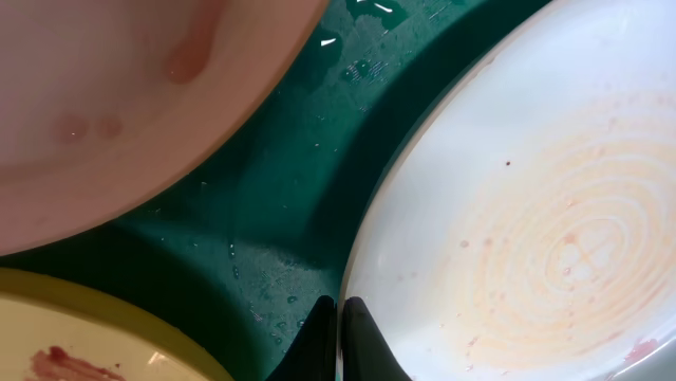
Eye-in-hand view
Need depth of the spot at pixel [492, 229] from the camera. Reply in plain English.
Answer: Approximately 4.2 in.
Give the depth of the spot at pixel [563, 304] relative to the camera. Reply in plain English.
Answer: Its depth is about 5.0 in.
How far away from the viewer does the spot at pixel [490, 307] sit? Reply in plain English.
Answer: Depth: 4.7 in.
What's the straight distance from the spot at pixel [457, 290] over to the spot at pixel [490, 307]? Reply in plain English.
Answer: I get 0.7 in.
If I'm looking through this camera, how far away is the spot at pixel [457, 290]? Reply in plain English.
Answer: The spot at pixel [457, 290] sits about 4.5 in away.
Who's farther from the camera here, the spot at pixel [203, 19] or the spot at pixel [349, 286]? Reply in plain English.
Answer: The spot at pixel [349, 286], it's more distant.
Let me know the depth of the spot at pixel [370, 105]. Reply in plain English.
Answer: 3.4 in from the camera.
